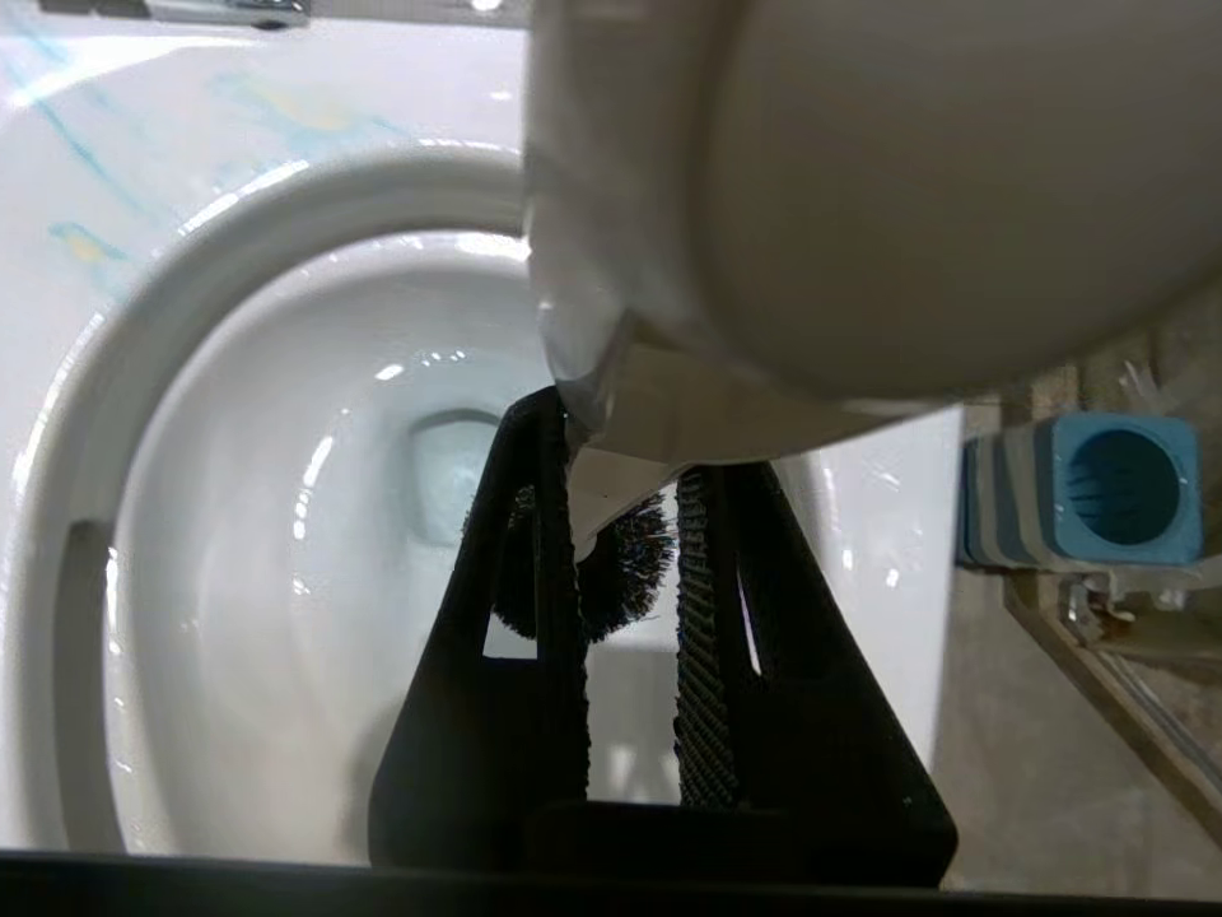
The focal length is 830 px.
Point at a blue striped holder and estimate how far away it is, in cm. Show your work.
Location: (1081, 498)
Edge pixels: (1080, 413), (1080, 568)
Apparent span = 568 - 413 = 155 px
Physical span ≈ 10.4 cm
Depth = focal length * physical span / apparent span = 830 * 10.4 / 155 = 55.7 cm
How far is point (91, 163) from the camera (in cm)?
29.3
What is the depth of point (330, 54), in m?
0.301
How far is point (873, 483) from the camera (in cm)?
29.7
